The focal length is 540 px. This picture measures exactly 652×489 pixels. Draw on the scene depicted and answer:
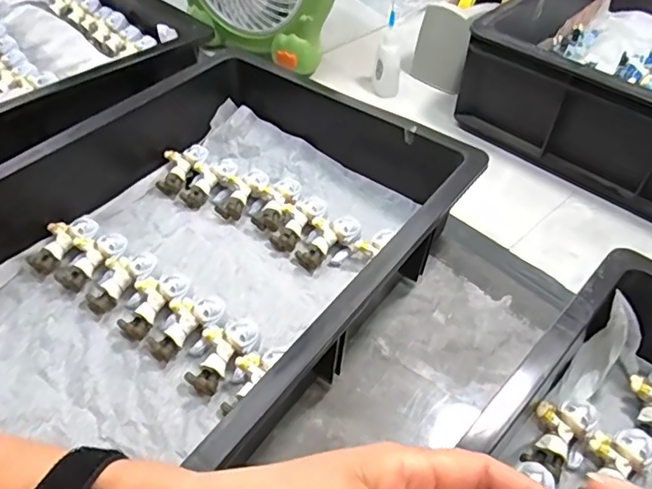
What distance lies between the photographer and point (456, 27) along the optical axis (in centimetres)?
67.9

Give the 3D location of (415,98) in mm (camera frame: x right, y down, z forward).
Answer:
(114, -187, 696)

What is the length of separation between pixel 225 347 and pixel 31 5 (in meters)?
0.639

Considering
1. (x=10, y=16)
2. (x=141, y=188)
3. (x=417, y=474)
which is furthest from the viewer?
(x=10, y=16)

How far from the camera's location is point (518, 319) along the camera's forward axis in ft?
1.499

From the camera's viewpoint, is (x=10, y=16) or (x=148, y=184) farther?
(x=10, y=16)

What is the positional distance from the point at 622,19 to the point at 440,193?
1.852 ft

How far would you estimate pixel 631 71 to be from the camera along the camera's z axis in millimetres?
642

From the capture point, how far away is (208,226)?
0.510 meters

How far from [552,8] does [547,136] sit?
205 millimetres

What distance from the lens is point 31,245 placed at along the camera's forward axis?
18.92 inches

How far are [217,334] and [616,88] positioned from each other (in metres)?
0.420

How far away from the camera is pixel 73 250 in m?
0.483

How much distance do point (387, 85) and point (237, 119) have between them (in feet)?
0.704

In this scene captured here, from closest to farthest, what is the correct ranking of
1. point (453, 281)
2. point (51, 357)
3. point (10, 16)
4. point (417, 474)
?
point (417, 474)
point (51, 357)
point (453, 281)
point (10, 16)

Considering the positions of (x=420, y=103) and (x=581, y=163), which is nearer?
(x=581, y=163)

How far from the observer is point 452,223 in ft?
1.746

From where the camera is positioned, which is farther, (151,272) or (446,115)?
(446,115)

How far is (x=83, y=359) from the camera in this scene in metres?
0.413

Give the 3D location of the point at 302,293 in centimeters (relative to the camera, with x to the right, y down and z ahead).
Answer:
(-2.0, 4.1, 45.9)

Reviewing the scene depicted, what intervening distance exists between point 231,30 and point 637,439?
0.671 meters

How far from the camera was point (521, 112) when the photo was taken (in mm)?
589

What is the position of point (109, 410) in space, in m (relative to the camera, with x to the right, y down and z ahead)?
(-0.153, 0.117, 0.384)
